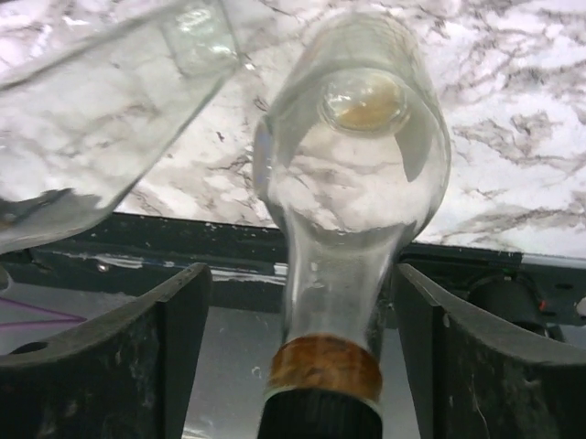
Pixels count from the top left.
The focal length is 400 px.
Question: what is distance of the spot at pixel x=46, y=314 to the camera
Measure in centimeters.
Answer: 54.1

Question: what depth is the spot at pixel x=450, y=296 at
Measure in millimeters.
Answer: 105

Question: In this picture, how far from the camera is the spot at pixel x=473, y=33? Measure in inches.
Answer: 9.9

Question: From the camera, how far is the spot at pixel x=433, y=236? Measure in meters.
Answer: 0.357

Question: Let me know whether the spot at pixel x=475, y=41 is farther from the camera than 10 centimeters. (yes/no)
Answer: Yes.

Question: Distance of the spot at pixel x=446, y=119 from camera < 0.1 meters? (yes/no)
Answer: No.

